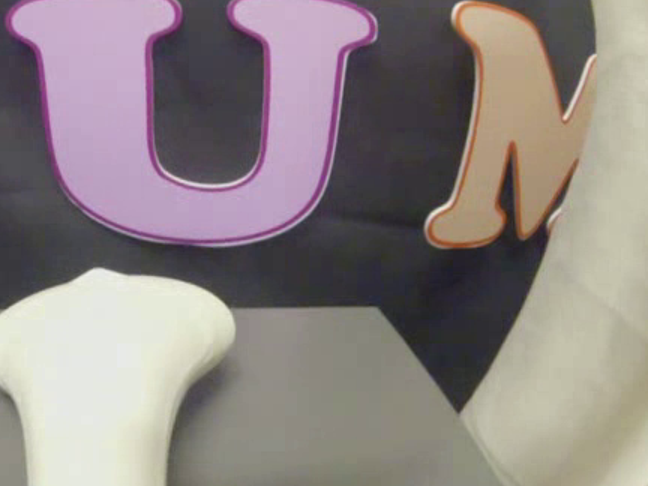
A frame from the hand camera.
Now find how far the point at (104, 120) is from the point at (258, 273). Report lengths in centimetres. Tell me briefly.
Looks like 22.4 cm.

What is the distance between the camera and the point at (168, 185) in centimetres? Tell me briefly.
Approximately 43.5 cm.

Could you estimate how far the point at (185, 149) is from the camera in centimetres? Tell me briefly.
Around 42.9 cm.

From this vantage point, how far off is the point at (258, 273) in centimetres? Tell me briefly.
It's about 49.0 cm away.

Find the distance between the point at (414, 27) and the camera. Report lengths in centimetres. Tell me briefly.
It's roughly 43.5 cm from the lens.

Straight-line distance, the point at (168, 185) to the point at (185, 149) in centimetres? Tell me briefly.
Looks like 4.2 cm.

